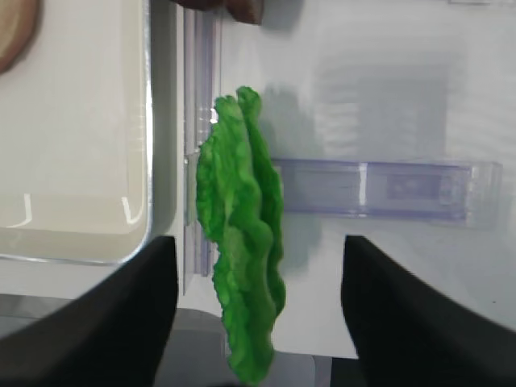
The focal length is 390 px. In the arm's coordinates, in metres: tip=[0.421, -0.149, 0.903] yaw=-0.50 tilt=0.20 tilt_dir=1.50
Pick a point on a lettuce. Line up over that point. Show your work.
Lettuce: pixel (242, 266)
Going straight down, the gripper lands at: (265, 227)
Error right in the picture ≈ -0.008 m
Error up in the picture ≈ -0.014 m
Picture right, in the arm's axes = (cos(yaw), sin(yaw)) = (cos(-0.50), sin(-0.50)) = (0.878, -0.479)
Picture up, in the arm's axes = (-sin(yaw), cos(yaw)) = (0.479, 0.878)
Move = error right × picture right + error up × picture up = -0.008 × (0.878, -0.479) + (-0.014) × (0.479, 0.878) = (-0.014, -0.008) m
Goal = tip + move = (0.421, -0.149) + (-0.014, -0.008) = (0.407, -0.157) m
Distance to move = √((-0.014)² + (-0.008)²) = 0.016 m
Lined up before the move (within 0.02 m)? 0.016 < 0.02, so yes
